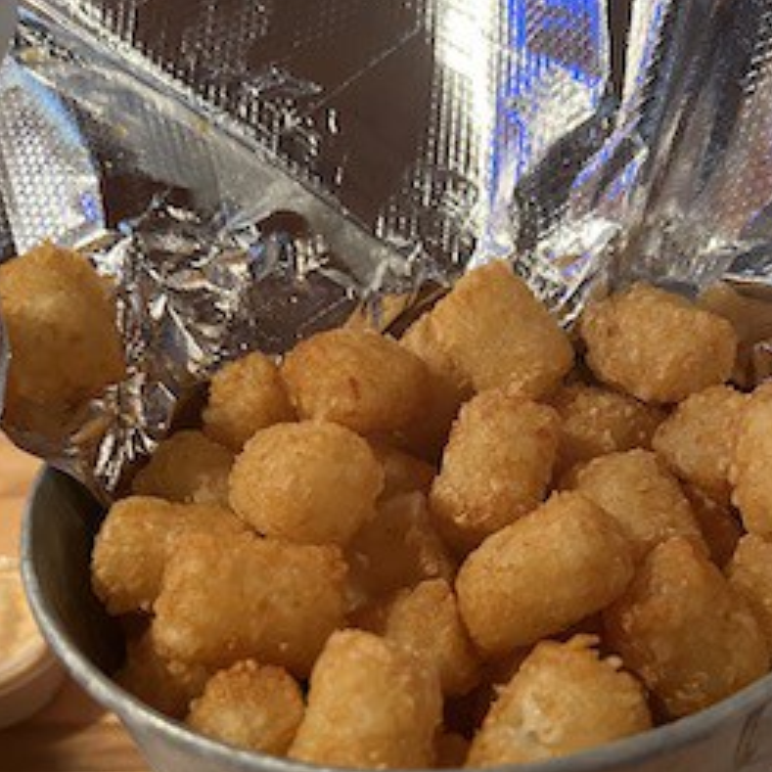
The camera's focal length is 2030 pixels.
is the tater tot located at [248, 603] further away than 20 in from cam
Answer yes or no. no
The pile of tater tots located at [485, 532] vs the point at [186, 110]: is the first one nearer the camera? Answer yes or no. yes
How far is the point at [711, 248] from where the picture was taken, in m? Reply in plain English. The camera sees the point at [711, 248] at a depth of 0.433 m.
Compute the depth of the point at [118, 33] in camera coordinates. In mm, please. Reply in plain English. In camera coordinates, the point at [118, 33] has a depth of 426 mm.
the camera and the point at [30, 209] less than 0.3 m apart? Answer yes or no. no
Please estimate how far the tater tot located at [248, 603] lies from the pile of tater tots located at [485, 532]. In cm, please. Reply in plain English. The segment joining the tater tot located at [248, 603] and the pile of tater tots located at [485, 532] has a length of 4.9 cm.
